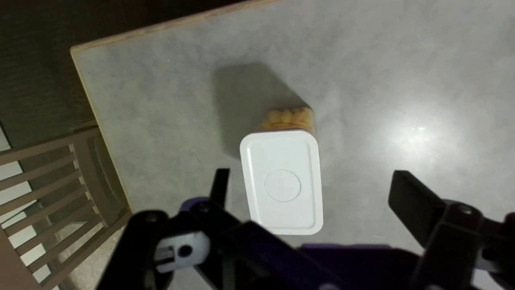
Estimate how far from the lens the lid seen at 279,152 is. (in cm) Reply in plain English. The distance between the lens and the lid seen at 279,152 is 39.7 centimeters.
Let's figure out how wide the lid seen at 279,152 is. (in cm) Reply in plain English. The lid seen at 279,152 measures 10.6 centimeters across.
